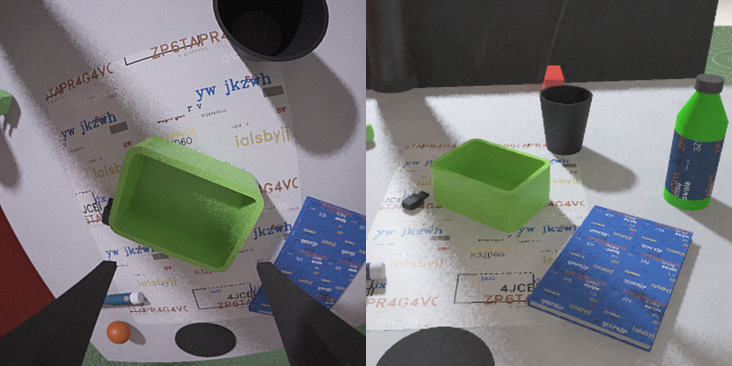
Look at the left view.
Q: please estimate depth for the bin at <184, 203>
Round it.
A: roughly 27 centimetres
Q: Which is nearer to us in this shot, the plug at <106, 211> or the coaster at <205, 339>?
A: the plug
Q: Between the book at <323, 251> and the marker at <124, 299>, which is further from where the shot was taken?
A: the marker
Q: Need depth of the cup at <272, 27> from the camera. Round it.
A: roughly 19 centimetres
